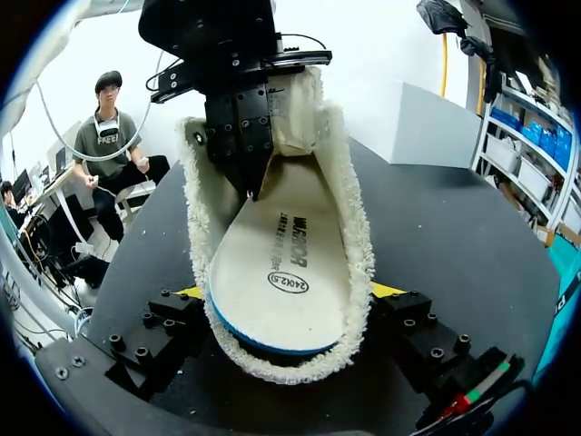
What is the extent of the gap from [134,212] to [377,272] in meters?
2.079

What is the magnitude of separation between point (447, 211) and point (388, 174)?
102 millimetres

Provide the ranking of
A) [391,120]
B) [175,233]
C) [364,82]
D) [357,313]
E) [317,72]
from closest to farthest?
1. [357,313]
2. [317,72]
3. [175,233]
4. [391,120]
5. [364,82]

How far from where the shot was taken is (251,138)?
0.115 m

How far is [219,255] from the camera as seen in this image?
8.4 cm

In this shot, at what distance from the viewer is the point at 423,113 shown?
224 mm

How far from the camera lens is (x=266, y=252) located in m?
0.091

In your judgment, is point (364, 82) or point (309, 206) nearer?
point (309, 206)

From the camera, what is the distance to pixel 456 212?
7.07 inches

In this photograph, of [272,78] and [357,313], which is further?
[272,78]

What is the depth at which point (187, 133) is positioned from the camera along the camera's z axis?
0.313 ft

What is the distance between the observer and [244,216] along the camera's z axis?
4.45 inches

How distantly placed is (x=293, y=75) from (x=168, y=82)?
0.091 meters

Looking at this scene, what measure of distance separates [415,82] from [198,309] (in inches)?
74.04

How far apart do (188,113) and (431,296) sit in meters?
1.655

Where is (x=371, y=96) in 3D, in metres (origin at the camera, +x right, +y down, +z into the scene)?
(0.145, -0.217, 0.278)

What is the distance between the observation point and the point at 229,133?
115 millimetres

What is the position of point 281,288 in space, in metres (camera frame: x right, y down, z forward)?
(-0.004, 0.029, 0.073)

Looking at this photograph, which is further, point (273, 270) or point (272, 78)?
point (272, 78)

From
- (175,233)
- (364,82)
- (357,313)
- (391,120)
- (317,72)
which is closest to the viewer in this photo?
(357,313)

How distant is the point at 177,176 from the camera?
0.256 metres

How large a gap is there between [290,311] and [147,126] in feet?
5.879

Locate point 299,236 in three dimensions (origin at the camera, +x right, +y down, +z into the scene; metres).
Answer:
(0.004, 0.011, 0.103)
